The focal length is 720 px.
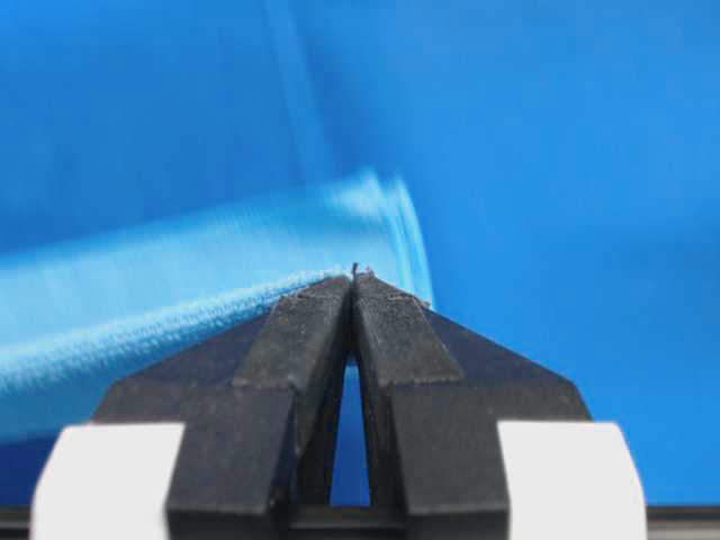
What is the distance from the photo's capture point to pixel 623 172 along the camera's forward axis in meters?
0.229

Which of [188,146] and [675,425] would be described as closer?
[675,425]

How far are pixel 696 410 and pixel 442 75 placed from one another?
13.4 centimetres

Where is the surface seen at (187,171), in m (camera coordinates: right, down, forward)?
(-0.056, -0.033, 0.251)

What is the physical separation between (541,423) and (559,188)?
17.0 cm

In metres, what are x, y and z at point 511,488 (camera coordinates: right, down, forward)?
(0.015, 0.020, 0.065)

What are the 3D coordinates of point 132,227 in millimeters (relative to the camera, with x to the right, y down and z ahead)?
(-74, -13, 247)

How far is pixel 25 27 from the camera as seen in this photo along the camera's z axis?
0.281 meters

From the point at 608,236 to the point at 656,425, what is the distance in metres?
0.059

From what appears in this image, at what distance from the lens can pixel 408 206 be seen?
236 millimetres

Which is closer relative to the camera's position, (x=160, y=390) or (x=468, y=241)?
(x=160, y=390)

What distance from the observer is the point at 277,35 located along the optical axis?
264mm

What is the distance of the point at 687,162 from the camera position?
8.92 inches

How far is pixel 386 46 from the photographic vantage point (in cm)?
25.6

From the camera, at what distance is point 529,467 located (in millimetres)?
67

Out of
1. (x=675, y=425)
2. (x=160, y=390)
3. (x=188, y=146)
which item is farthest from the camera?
(x=188, y=146)

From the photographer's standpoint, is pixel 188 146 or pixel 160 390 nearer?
pixel 160 390

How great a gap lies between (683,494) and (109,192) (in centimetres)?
20.6

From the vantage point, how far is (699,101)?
23.2 cm

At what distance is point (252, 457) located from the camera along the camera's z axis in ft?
0.223

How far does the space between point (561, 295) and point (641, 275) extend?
0.025 metres

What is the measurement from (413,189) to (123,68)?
12.1 cm

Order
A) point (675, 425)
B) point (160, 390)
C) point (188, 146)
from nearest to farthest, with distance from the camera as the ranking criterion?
1. point (160, 390)
2. point (675, 425)
3. point (188, 146)
